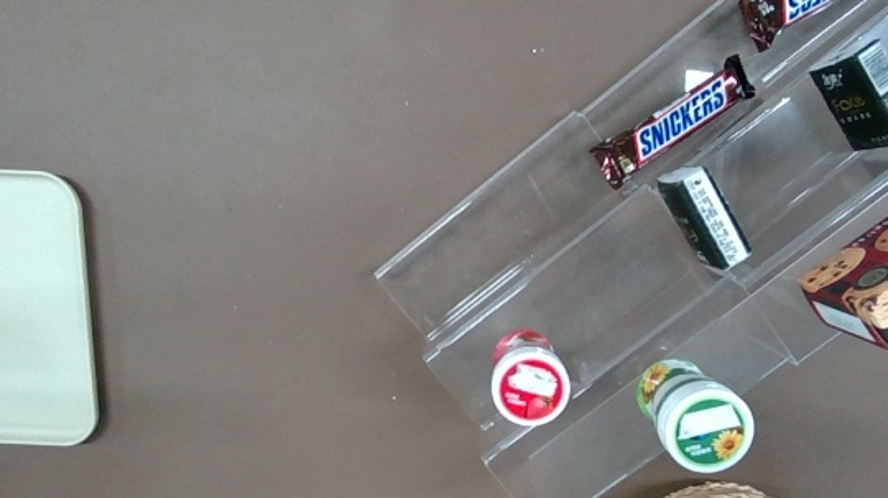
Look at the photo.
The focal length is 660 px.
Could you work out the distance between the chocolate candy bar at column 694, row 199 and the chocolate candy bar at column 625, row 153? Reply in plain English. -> The 3D distance between the chocolate candy bar at column 694, row 199 and the chocolate candy bar at column 625, row 153 comes to 92 millimeters.
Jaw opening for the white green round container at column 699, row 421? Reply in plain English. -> The white green round container at column 699, row 421 measures 48 millimeters across.
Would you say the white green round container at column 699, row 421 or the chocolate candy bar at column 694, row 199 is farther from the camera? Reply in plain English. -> Comparing the chocolate candy bar at column 694, row 199 and the white green round container at column 699, row 421, the more distant object is the chocolate candy bar.
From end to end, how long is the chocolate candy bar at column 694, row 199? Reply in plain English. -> The length of the chocolate candy bar at column 694, row 199 is about 76 millimeters.
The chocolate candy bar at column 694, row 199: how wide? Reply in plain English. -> The width across the chocolate candy bar at column 694, row 199 works out to 35 millimeters.
